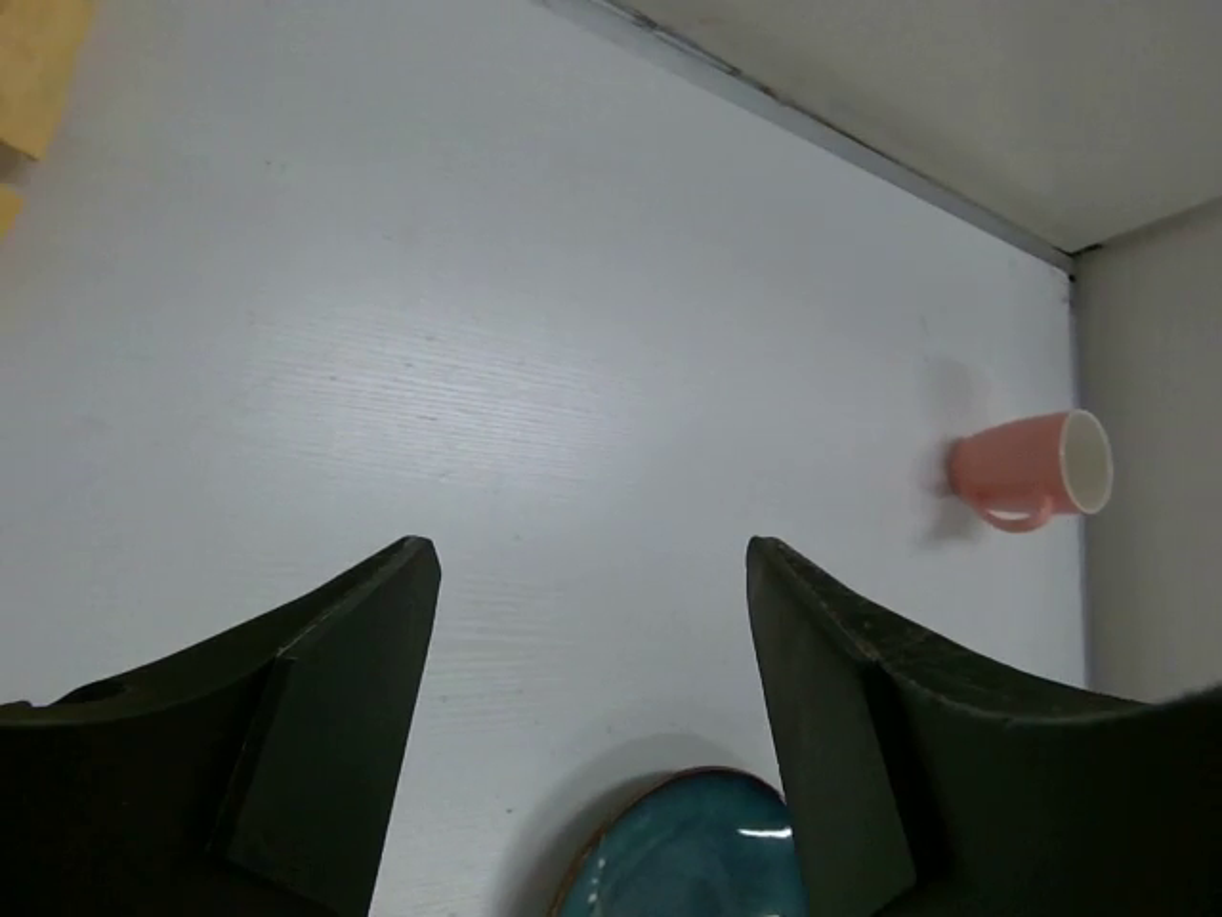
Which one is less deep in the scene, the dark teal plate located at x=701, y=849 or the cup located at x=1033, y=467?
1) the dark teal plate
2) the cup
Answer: 1
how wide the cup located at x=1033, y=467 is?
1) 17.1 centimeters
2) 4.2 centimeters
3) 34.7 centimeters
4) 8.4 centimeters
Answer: 4
